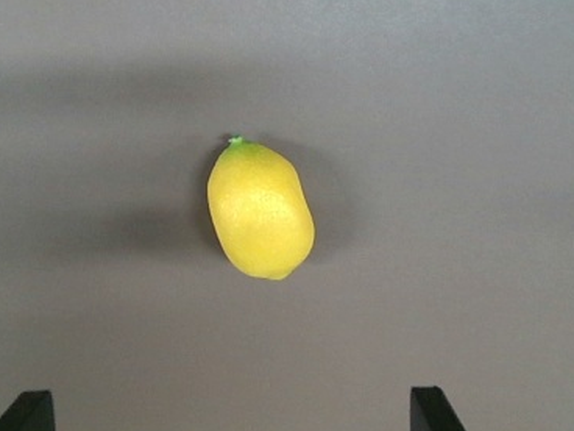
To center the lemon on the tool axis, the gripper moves 0.2 inches to the right and 0.7 inches up.
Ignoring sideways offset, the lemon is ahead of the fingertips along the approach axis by 7.6 inches.
